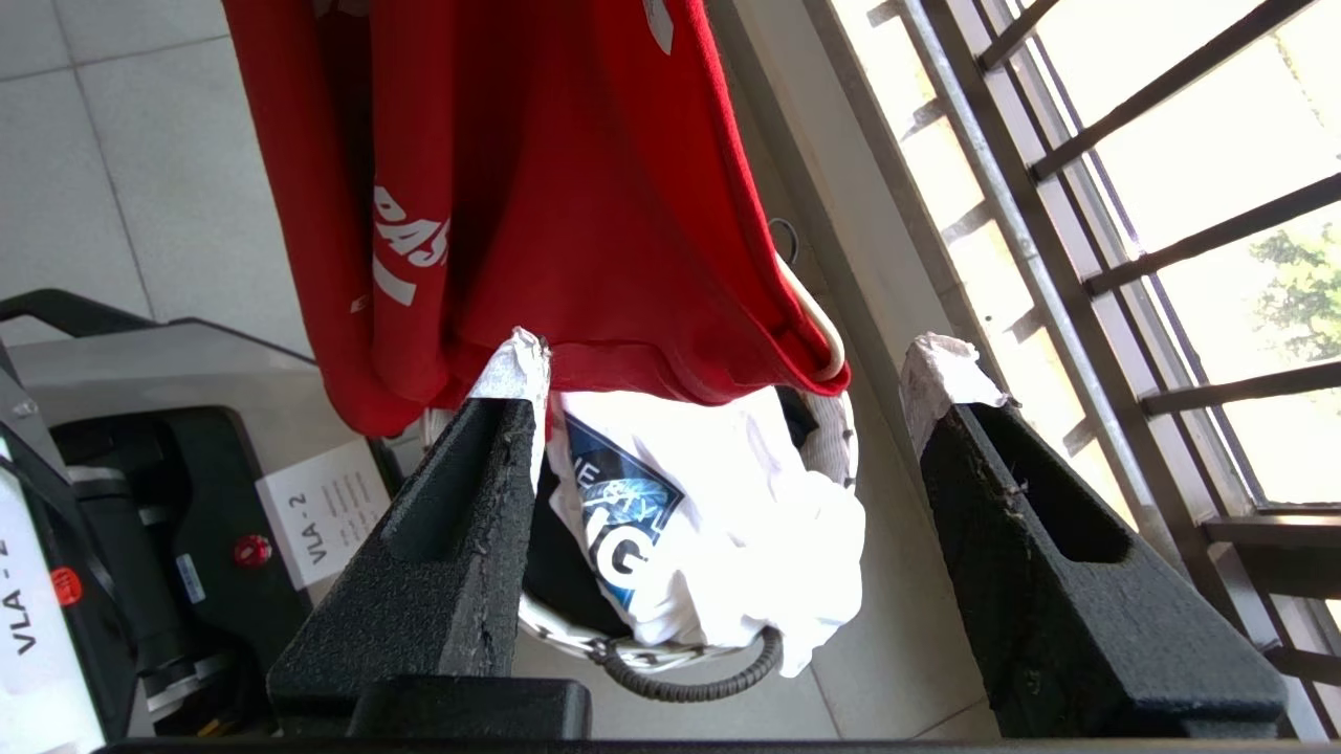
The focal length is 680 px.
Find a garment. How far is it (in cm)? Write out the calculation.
Location: (719, 532)
Opposite edges: (574, 537), (863, 531)
Apparent span = √((863 − 574)² + (537 − 531)²) = 289 px
True span ≈ 23.5 cm
Distance = focal length × true span / apparent span = 680 × 23.5 / 289 = 55.3 cm
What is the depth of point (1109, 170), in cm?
67.8
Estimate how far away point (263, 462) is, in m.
0.597
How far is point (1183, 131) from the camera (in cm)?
59.9
